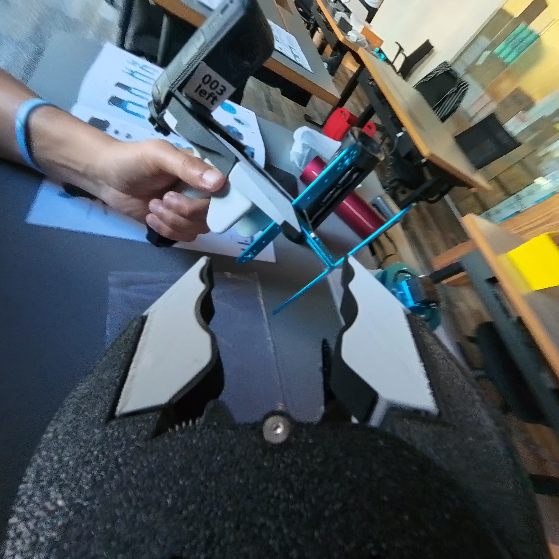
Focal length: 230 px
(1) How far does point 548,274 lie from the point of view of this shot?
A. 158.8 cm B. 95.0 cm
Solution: B.
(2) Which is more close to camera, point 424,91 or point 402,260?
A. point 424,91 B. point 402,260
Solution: B.
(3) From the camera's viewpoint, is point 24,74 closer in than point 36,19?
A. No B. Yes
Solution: B.
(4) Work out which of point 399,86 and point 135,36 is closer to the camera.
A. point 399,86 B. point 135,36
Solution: B.
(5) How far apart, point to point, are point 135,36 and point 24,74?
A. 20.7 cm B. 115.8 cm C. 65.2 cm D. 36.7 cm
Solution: C.
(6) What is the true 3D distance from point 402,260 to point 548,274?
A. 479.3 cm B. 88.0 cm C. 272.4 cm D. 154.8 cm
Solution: B.
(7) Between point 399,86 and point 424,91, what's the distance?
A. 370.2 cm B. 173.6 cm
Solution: B.
